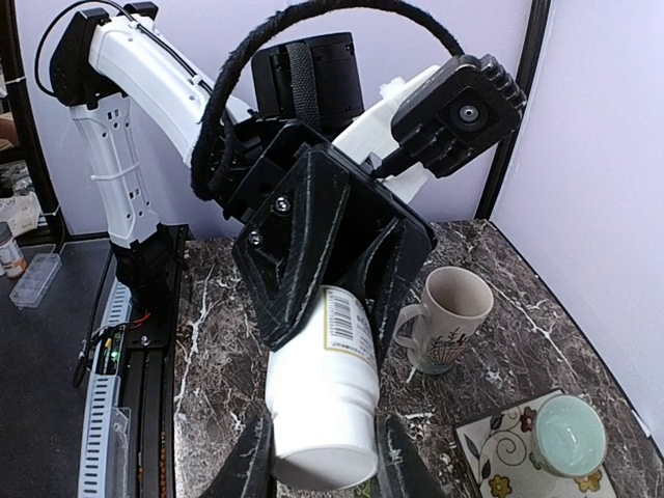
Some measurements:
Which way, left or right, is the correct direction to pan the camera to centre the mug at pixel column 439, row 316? right
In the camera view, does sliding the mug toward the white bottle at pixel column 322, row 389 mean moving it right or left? left
